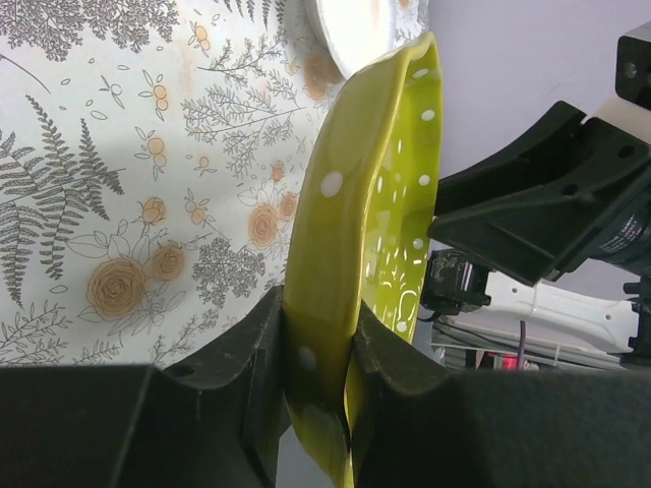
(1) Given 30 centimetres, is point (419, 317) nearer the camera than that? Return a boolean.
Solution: False
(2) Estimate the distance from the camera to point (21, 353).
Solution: 21.6 centimetres.
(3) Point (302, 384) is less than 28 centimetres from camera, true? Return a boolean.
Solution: True
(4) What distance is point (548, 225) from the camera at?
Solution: 23.0 centimetres.
